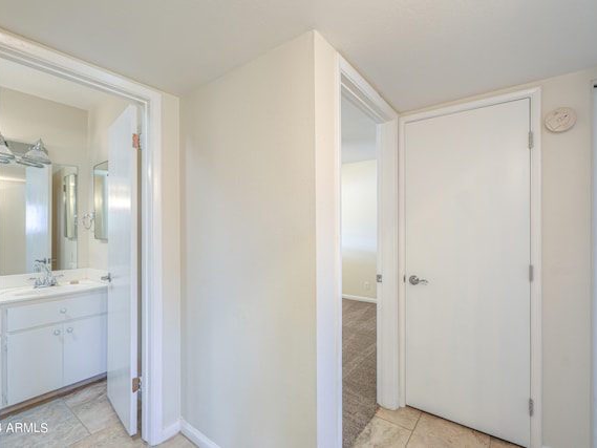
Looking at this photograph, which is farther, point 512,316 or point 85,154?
point 85,154

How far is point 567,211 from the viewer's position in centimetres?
142

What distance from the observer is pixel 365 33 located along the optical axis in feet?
3.75

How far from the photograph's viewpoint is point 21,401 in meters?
2.00

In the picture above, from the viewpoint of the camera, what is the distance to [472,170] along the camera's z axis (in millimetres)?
1682

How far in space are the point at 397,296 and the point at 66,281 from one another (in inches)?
115

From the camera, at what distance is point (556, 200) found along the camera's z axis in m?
1.45

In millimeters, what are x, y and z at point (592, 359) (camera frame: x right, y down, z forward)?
(1606, 739, 1361)

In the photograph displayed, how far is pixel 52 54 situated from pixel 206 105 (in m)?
0.70

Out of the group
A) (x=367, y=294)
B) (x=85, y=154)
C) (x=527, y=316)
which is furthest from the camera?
(x=367, y=294)

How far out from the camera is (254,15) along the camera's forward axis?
41.8 inches

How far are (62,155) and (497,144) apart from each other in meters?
3.65

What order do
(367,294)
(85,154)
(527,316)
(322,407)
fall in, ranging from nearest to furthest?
(322,407)
(527,316)
(85,154)
(367,294)

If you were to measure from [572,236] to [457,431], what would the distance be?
4.63ft

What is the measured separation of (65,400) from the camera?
2.13 metres

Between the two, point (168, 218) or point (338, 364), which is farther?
point (168, 218)

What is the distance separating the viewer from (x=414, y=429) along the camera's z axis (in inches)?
66.9

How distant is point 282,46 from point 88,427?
2647mm

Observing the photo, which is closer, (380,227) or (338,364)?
(338,364)

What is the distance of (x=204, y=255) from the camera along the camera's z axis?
1.63 metres

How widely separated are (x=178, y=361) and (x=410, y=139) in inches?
88.8

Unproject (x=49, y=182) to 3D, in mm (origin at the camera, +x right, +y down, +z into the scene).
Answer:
(-2271, -385, 2489)

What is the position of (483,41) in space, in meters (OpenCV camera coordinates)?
(0.85, -0.84, 1.16)
